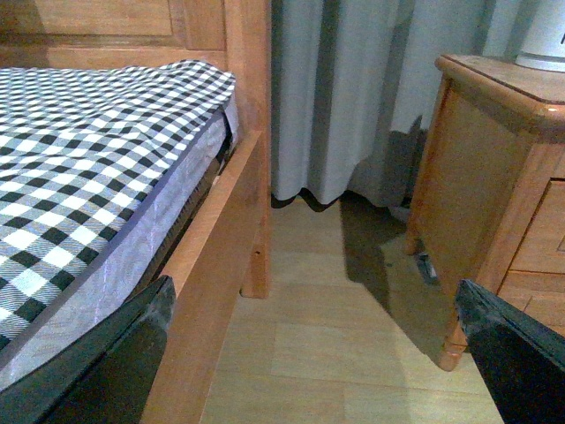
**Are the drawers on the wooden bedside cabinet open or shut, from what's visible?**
Shut

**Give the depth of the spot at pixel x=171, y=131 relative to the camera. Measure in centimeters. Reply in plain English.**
The depth is 32.9 cm.

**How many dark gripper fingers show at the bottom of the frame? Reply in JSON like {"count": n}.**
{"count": 2}

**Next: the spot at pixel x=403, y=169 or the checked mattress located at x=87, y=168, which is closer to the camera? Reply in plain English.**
The checked mattress located at x=87, y=168 is in front.

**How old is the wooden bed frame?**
Can't tell its age from a photo.

